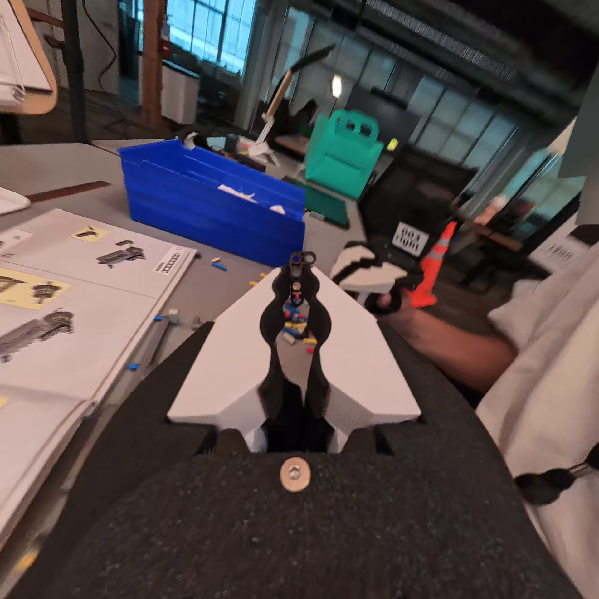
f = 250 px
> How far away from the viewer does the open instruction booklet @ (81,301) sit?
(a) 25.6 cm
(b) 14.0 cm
(a)
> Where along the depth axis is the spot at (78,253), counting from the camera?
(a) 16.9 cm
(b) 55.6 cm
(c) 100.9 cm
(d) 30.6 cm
(d)
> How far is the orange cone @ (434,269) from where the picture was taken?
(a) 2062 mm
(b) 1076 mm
(a)
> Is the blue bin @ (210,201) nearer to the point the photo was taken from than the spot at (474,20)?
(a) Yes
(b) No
(a)
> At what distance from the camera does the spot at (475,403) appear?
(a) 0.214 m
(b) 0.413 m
(b)
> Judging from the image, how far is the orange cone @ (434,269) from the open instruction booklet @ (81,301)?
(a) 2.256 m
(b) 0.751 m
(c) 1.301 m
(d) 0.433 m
(a)
